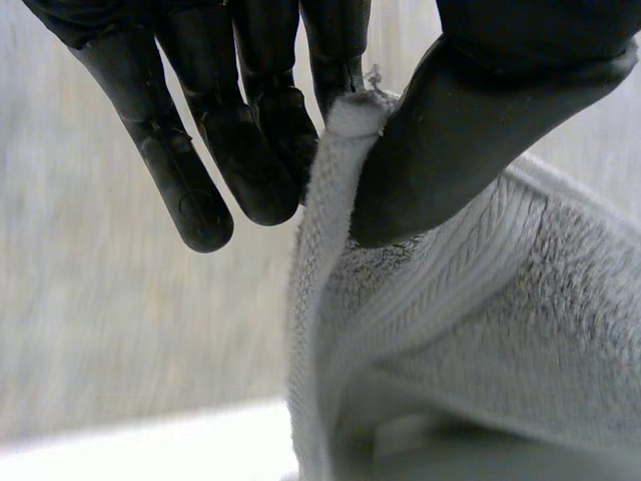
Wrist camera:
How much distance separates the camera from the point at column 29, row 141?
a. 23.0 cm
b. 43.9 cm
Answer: b.
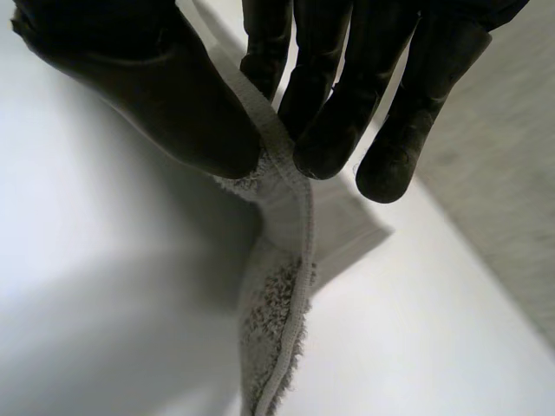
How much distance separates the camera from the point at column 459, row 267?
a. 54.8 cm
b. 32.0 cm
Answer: a.
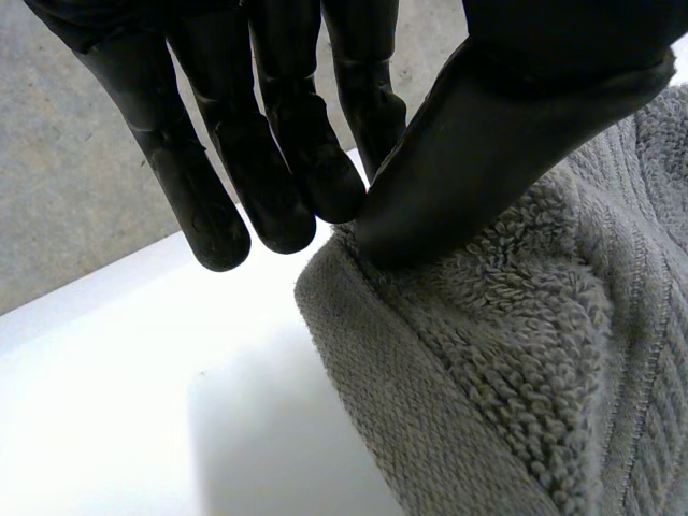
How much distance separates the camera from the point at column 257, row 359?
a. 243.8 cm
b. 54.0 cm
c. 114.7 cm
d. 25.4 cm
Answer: d.
